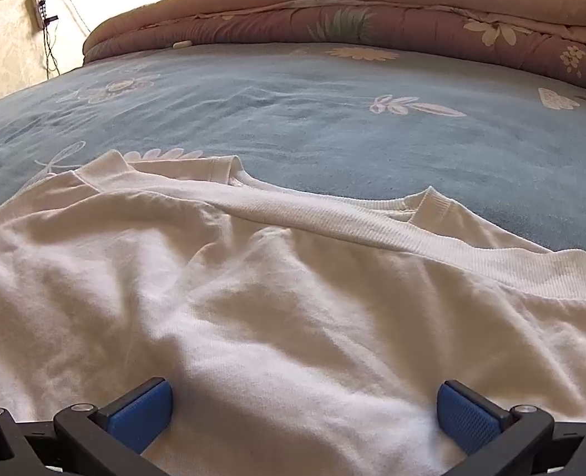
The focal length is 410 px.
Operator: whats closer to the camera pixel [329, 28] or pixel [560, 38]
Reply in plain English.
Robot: That's pixel [560, 38].
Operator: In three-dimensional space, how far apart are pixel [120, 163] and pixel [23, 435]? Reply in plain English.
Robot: Best guess: 287 millimeters.
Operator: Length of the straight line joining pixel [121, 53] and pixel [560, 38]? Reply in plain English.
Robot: It comes to 1305 millimeters.
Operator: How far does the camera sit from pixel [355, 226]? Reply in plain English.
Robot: Looks like 206 millimeters.
